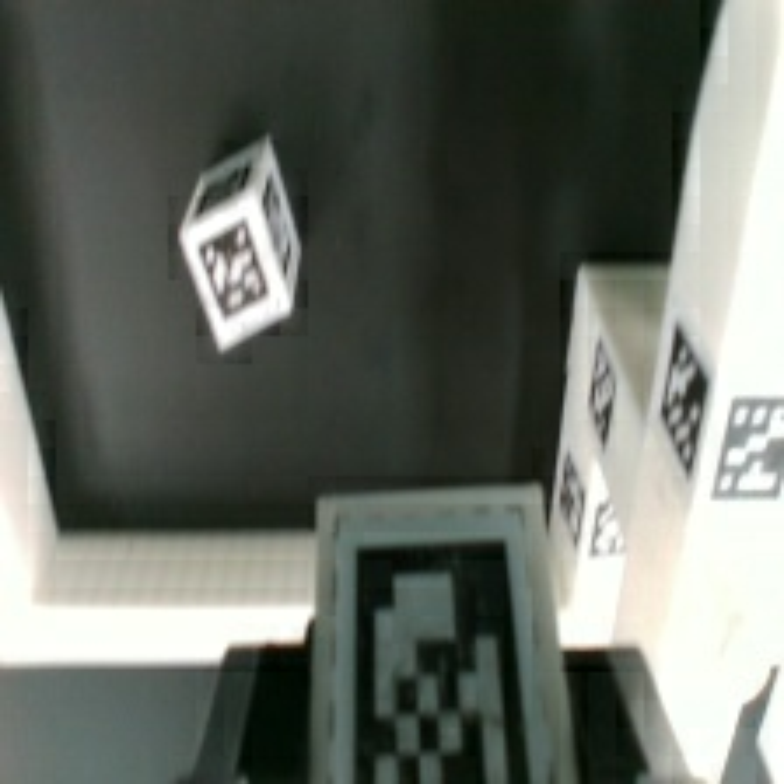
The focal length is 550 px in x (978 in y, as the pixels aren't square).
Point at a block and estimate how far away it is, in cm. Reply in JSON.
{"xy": [239, 232], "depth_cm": 20.2}
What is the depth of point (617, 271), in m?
0.241
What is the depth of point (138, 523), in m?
0.283
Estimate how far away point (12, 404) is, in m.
0.243
